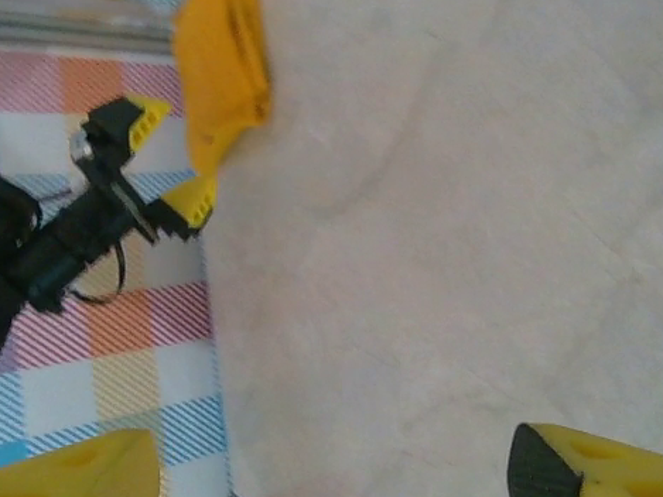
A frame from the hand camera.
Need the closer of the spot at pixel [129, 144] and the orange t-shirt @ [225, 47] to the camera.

spot at pixel [129, 144]

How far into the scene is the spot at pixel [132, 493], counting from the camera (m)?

0.083

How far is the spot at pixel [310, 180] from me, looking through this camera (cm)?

52.4

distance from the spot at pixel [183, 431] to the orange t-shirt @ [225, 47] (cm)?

54.2

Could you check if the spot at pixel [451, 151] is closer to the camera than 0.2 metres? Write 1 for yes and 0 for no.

0

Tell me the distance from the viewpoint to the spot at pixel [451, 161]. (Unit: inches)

14.4

